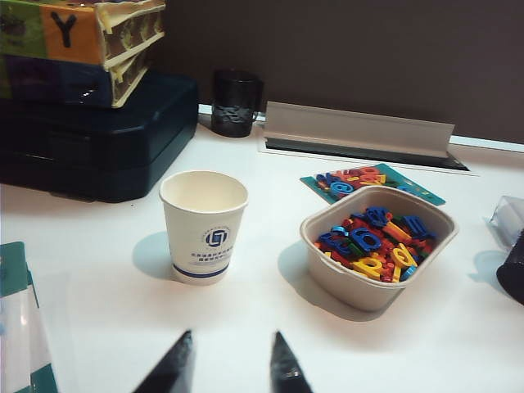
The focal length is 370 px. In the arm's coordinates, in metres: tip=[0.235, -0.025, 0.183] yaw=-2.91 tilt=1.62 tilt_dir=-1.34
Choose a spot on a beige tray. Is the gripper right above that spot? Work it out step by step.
Beige tray: pixel (321, 263)
Going straight down, the gripper lands: below the picture
Error right in the picture: about 0.067 m
Error up in the picture: about 0.203 m
Picture right, in the arm's axes = (cos(yaw), sin(yaw)) = (cos(-2.91), sin(-2.91)) = (-0.973, -0.230)
Picture up, in the arm's axes = (-sin(yaw), cos(yaw)) = (0.230, -0.973)
Move = error right * picture right + error up * picture up = 0.067 * (-0.973, -0.230) + 0.203 * (0.230, -0.973) = (-0.019, -0.213) m
Target = tip + move = (0.235, -0.025) + (-0.019, -0.213) = (0.216, -0.238) m
Length of the move = sqrt((-0.019)^2 + (-0.213)^2) = 0.214 m
Lined up (within 0.02 m)? 0.214 >= 0.02, so no
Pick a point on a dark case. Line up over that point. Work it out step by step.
Dark case: pixel (98, 139)
Going straight down, the gripper lands: below the picture
Error right in the picture: about -0.163 m
Error up in the picture: about 0.305 m
Picture right, in the arm's axes = (cos(yaw), sin(yaw)) = (cos(-2.91), sin(-2.91)) = (-0.973, -0.230)
Picture up, in the arm's axes = (-sin(yaw), cos(yaw)) = (0.230, -0.973)
Move = error right * picture right + error up * picture up = -0.163 * (-0.973, -0.230) + 0.305 * (0.230, -0.973) = (0.229, -0.259) m
Target = tip + move = (0.235, -0.025) + (0.229, -0.259) = (0.464, -0.284) m
Length of the move = sqrt(0.229^2 + (-0.259)^2) = 0.346 m
Already lined up (within 0.02 m)? 0.346 >= 0.02, so no
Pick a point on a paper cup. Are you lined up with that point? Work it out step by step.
Paper cup: pixel (205, 225)
Going straight down, the gripper lands: below the picture
Error right in the picture: about -0.034 m
Error up in the picture: about 0.185 m
Picture right, in the arm's axes = (cos(yaw), sin(yaw)) = (cos(-2.91), sin(-2.91)) = (-0.973, -0.230)
Picture up, in the arm's axes = (-sin(yaw), cos(yaw)) = (0.230, -0.973)
Move = error right * picture right + error up * picture up = -0.034 * (-0.973, -0.230) + 0.185 * (0.230, -0.973) = (0.076, -0.172) m
Target = tip + move = (0.235, -0.025) + (0.076, -0.172) = (0.311, -0.197) m
Length of the move = sqrt(0.076^2 + (-0.172)^2) = 0.188 m
Lined up (within 0.02 m)? 0.188 >= 0.02, so no
